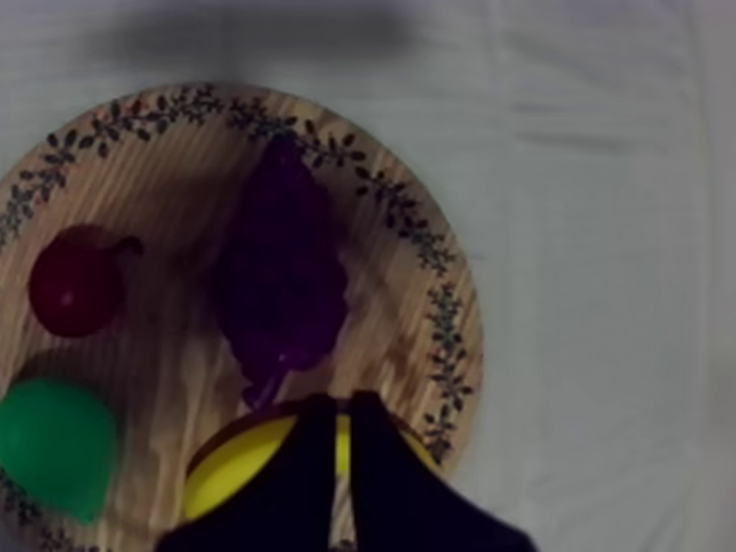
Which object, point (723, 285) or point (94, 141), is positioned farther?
point (723, 285)

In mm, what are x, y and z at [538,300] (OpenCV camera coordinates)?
(107, 15, 347)

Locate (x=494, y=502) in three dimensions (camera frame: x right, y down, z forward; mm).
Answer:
(85, 153, 357)

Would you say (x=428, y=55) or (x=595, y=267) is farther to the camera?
(x=595, y=267)

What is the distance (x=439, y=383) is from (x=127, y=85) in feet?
0.779

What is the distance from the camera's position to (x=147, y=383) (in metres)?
0.281

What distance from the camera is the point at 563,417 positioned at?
0.365 metres

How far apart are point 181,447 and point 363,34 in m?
0.248

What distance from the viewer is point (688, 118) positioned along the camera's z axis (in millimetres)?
372

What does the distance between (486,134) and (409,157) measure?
5.2 cm

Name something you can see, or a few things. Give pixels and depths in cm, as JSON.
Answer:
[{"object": "banana", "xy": [234, 460], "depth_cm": 27.1}, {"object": "grapes", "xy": [282, 282], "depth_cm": 25.5}]

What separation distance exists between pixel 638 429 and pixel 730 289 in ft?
0.457

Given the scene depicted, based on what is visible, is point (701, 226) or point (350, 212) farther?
point (701, 226)

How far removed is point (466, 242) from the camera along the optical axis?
12.92 inches

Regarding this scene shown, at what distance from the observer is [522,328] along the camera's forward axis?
346 millimetres

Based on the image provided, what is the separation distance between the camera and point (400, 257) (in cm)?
31.2

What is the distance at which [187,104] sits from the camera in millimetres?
269

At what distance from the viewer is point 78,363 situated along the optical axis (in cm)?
26.6
